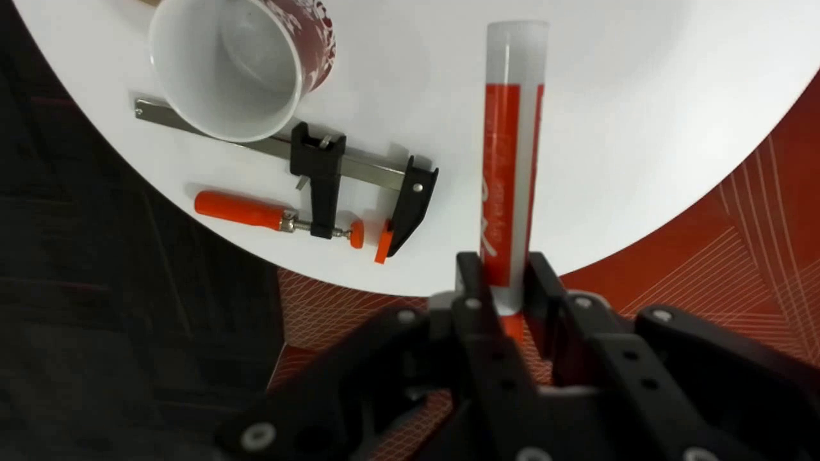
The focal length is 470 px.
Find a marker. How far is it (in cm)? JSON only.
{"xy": [507, 173], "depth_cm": 14.4}
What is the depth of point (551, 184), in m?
0.406
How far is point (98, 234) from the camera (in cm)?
163.4
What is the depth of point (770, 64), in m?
0.341
